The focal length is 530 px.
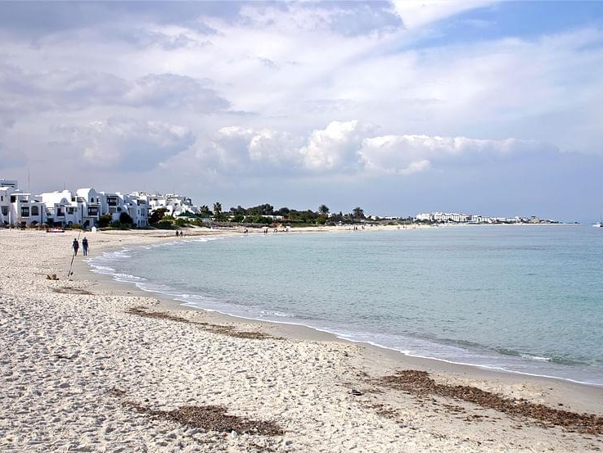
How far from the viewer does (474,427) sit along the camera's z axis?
813 centimetres

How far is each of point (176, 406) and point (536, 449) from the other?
515cm

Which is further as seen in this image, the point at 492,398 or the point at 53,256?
the point at 53,256

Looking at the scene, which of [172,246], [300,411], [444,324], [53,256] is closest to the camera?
[300,411]

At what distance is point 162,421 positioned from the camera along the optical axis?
7.29 m

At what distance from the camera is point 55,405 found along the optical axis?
7473mm

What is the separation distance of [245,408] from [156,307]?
11.3 m

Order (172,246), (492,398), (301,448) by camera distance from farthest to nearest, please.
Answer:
(172,246) → (492,398) → (301,448)

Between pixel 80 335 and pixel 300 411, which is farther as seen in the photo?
pixel 80 335

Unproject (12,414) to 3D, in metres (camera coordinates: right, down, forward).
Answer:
(-3.78, 2.45, 6.97)

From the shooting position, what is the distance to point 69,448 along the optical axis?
6126 mm

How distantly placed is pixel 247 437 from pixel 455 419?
11.4ft

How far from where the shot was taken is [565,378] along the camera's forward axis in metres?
11.8

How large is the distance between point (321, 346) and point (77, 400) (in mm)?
6803

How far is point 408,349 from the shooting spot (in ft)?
46.9

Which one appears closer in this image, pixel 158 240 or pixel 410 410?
pixel 410 410

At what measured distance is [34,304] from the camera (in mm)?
15294

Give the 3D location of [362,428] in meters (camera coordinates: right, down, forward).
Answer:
(0.88, 2.88, 7.65)

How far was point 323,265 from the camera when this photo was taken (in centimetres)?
4304

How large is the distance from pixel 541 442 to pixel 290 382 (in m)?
4.28

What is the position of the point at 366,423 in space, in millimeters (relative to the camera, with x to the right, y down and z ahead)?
(953, 2898, 7887)

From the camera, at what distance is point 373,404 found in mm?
8990

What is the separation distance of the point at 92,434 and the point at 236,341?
22.2 feet
